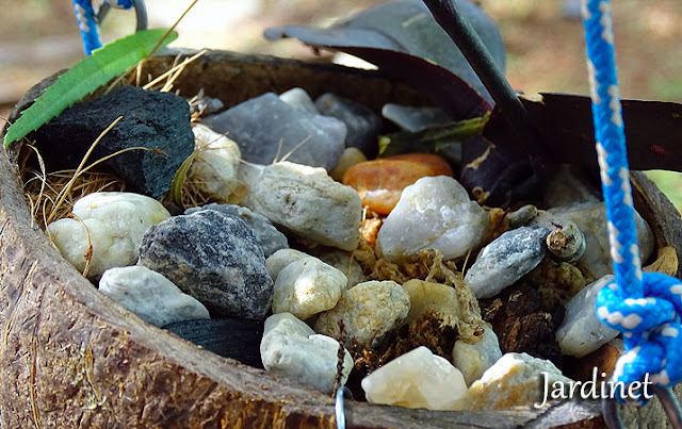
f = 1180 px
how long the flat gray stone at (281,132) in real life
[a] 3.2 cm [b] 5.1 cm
a
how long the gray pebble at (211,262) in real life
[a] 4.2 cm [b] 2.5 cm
b
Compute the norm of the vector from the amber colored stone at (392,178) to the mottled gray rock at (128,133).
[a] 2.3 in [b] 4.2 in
a
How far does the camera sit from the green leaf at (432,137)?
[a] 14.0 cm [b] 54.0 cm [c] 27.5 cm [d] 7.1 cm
c
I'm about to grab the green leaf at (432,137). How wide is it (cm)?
0.6 cm
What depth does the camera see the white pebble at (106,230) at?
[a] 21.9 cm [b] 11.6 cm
a
